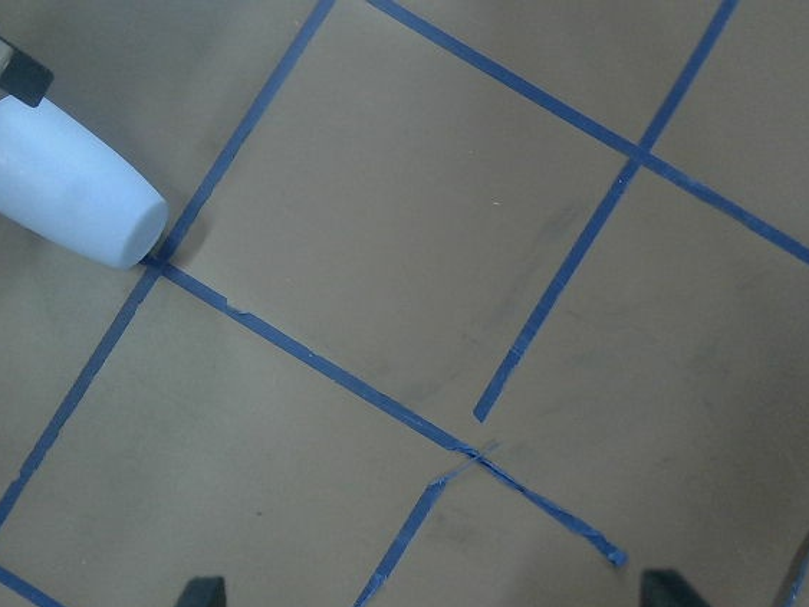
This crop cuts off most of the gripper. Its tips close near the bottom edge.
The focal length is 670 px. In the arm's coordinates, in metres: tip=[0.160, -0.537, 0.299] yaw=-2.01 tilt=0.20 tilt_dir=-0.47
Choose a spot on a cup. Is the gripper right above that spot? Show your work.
Cup: pixel (33, 164)
Spot straight below the gripper: (400, 473)
Gap right in the picture ≈ -0.214 m
Gap up in the picture ≈ 0.193 m
Picture right, in the arm's axes = (cos(yaw), sin(yaw)) = (cos(-2.01), sin(-2.01)) = (-0.425, -0.905)
Picture up, in the arm's axes = (-sin(yaw), cos(yaw)) = (0.905, -0.425)
Move = gap right × picture right + gap up × picture up = -0.214 × (-0.425, -0.905) + 0.193 × (0.905, -0.425) = (0.266, 0.112) m
New position = tip + move = (0.160, -0.537) + (0.266, 0.112) = (0.426, -0.425) m
Length of the move = √(0.266² + 0.112²) = 0.289 m
Lined up (within 0.02 m)? 0.289 ≥ 0.02, so no
